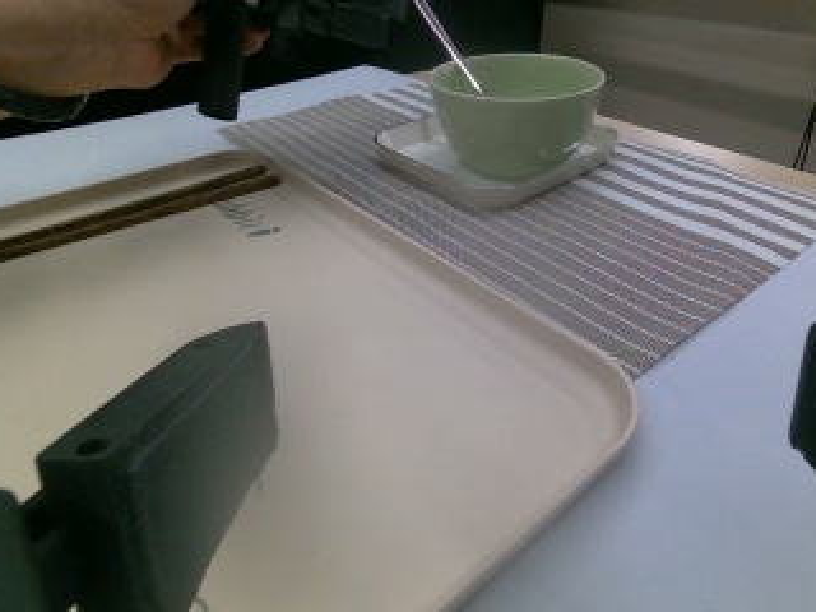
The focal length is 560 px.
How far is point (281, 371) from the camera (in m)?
0.239
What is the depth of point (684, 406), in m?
0.220
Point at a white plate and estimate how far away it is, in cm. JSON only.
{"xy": [467, 187], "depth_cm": 35.8}
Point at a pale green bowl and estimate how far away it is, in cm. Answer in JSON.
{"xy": [516, 131], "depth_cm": 34.6}
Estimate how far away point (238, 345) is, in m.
0.081
